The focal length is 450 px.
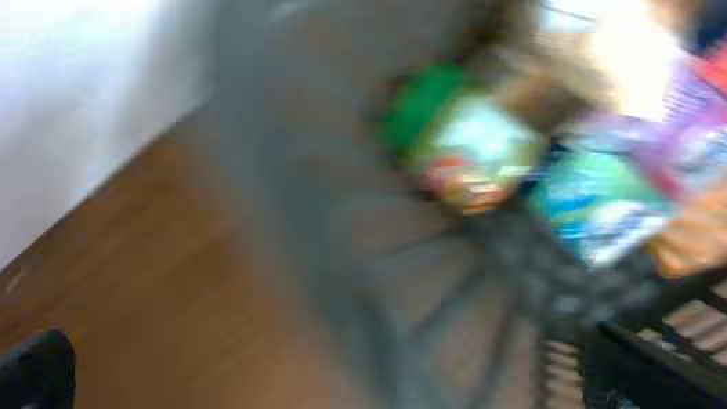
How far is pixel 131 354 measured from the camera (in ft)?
1.64

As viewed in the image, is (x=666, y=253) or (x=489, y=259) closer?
(x=666, y=253)

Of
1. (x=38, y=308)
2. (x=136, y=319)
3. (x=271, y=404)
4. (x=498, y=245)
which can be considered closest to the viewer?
(x=498, y=245)

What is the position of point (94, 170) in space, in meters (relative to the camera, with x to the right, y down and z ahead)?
(-0.312, -0.039, 0.511)

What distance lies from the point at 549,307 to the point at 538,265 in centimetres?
3.2

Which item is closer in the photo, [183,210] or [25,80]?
[25,80]

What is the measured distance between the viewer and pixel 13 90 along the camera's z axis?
361mm

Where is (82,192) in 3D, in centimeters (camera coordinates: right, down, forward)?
(-33.8, -1.4, 52.8)

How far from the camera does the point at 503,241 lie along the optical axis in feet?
1.15

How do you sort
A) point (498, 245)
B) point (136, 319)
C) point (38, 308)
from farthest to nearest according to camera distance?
1. point (38, 308)
2. point (136, 319)
3. point (498, 245)

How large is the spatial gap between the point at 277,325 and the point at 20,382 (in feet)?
1.24

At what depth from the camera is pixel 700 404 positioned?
0.07 meters

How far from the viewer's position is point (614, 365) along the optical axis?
0.09m

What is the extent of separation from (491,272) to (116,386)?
1.442ft

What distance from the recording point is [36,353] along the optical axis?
8.1 cm

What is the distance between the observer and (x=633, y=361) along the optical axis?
0.08 meters

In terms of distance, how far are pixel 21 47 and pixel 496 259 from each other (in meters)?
0.40

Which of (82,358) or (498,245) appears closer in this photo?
(498,245)

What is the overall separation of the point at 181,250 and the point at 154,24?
22.8 cm

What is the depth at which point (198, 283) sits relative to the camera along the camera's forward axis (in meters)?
0.47

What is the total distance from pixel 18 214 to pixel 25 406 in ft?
1.73

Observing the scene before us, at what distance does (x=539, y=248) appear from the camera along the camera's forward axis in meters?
0.34

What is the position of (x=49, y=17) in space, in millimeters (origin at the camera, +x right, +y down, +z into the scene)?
(-238, -142, 328)
